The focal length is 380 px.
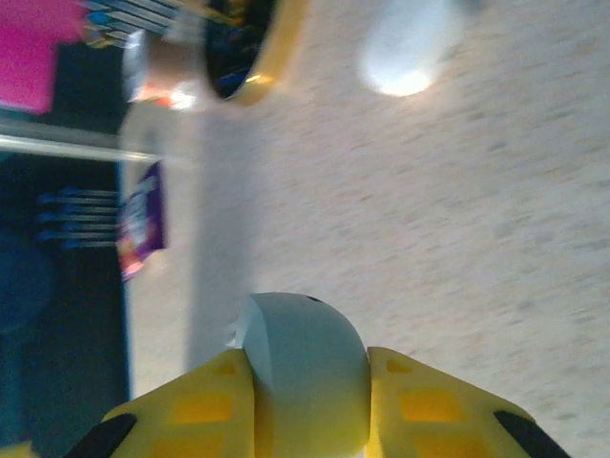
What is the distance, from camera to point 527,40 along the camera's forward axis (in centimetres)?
15.1

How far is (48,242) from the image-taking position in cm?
72.3

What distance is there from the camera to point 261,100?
0.320 metres

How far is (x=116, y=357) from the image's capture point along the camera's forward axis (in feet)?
2.445

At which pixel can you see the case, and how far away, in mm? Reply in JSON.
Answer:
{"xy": [301, 349], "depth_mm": 78}

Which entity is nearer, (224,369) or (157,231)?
(224,369)

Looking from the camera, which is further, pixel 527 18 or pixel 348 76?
pixel 348 76

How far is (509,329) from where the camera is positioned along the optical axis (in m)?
0.154

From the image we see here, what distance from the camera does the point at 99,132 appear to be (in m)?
0.786

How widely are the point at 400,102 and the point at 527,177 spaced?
81 mm

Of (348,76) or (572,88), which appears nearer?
(572,88)

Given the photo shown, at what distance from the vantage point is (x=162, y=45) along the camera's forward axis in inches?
16.15

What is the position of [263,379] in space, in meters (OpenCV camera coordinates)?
(-0.008, 0.030, 0.074)

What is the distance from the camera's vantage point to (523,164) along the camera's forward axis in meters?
0.151

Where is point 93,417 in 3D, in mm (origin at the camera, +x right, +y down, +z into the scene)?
(-398, 354, 698)

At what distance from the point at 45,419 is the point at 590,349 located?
2.702 feet

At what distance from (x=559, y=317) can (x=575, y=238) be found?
0.030m

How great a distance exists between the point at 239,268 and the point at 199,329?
0.125 metres
